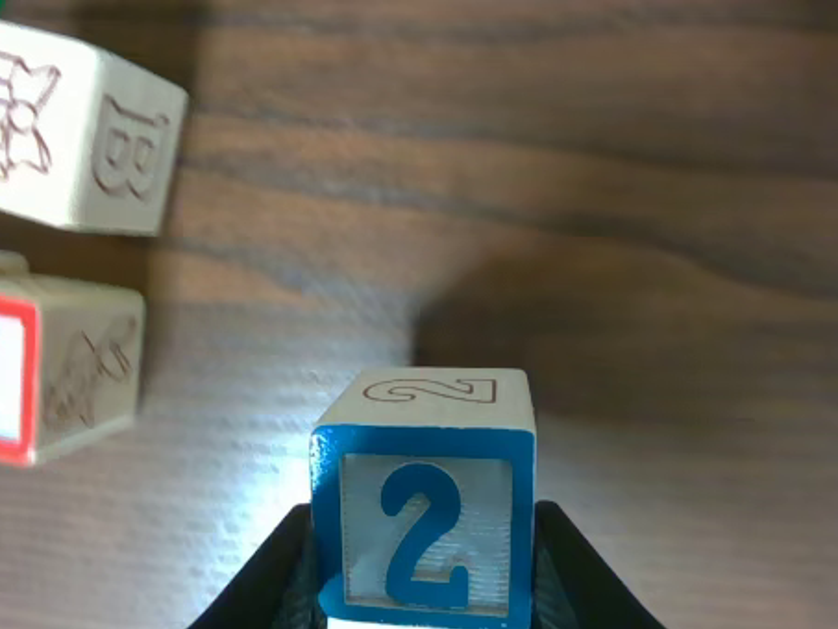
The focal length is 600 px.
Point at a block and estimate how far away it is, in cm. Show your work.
Location: (422, 443)
Endpoints: (313, 494), (531, 501)
Size in the image = sqrt((531 - 313)^2 + (501 - 494)^2) = 218 px
Real size ≈ 2.8 cm
Distance from the camera = focal length * real size / size in the image = 600 * 2.8 / 218 = 7.7 cm
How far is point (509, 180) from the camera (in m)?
0.114
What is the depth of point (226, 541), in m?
0.133
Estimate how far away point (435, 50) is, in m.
0.113
